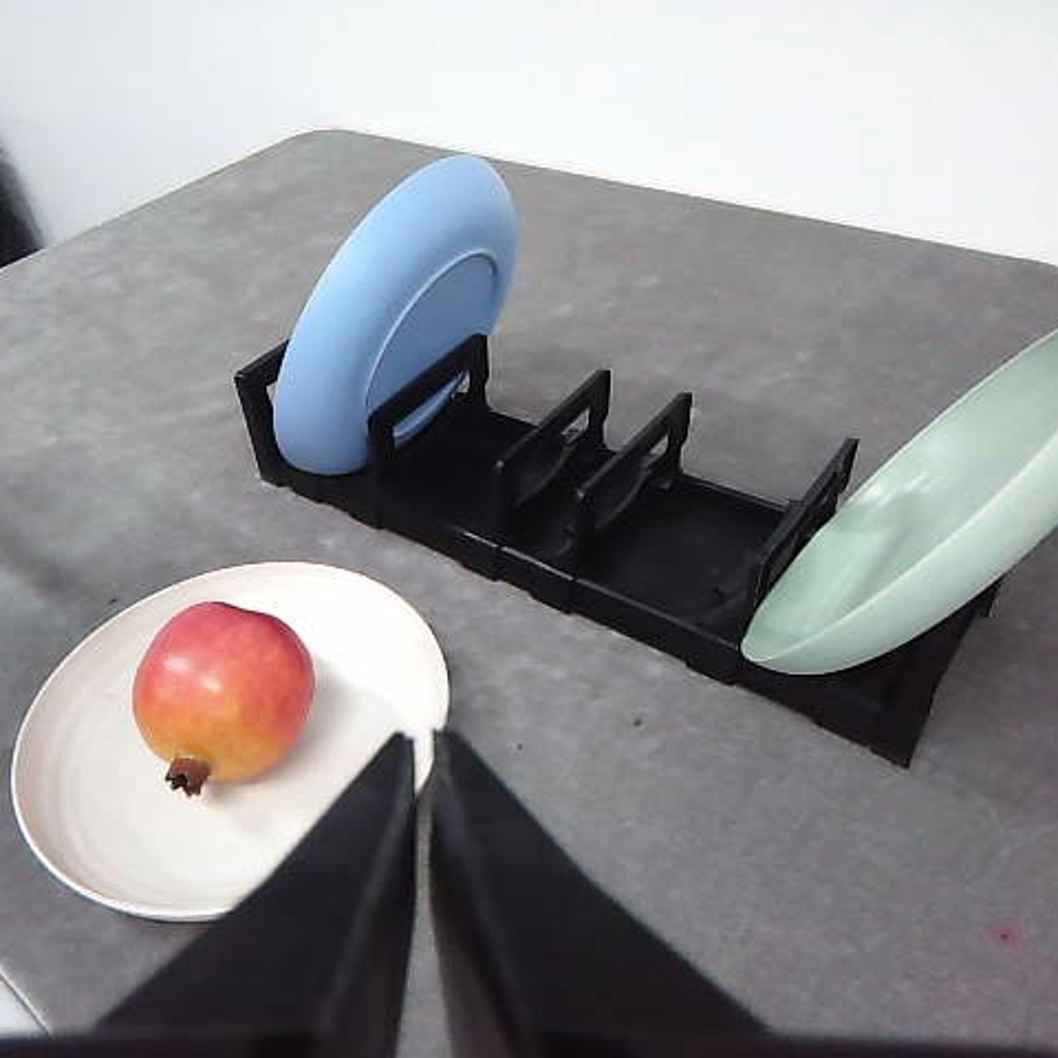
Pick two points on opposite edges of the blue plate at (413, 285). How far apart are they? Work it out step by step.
Actual size ≈ 18.3 cm
Edge pixels: (276, 434), (505, 189)
Apparent size = √((505 − 276)² + (434 − 189)²) = 335 px
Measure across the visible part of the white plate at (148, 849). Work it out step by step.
Actual size ≈ 20.2 cm
Edge pixels: (34, 852), (411, 608)
Apparent size = √((411 − 34)² + (852 − 608)²) = 449 px
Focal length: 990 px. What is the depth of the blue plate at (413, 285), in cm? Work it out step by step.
Distance = focal length × actual size / apparent size = 990 × 18.3 / 335 = 54.1 cm
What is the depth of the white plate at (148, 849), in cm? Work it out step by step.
Distance = focal length × actual size / apparent size = 990 × 20.2 / 449 = 44.5 cm
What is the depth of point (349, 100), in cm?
111.9
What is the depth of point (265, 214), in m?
0.979
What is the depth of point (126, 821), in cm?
44.7
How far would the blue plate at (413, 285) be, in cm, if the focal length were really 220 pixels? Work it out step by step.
Distance = focal length × actual size / apparent size = 220 × 18.3 / 335 = 12.0 cm
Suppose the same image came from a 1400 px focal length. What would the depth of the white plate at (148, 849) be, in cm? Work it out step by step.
Distance = focal length × actual size / apparent size = 1400 × 20.2 / 449 = 63.0 cm
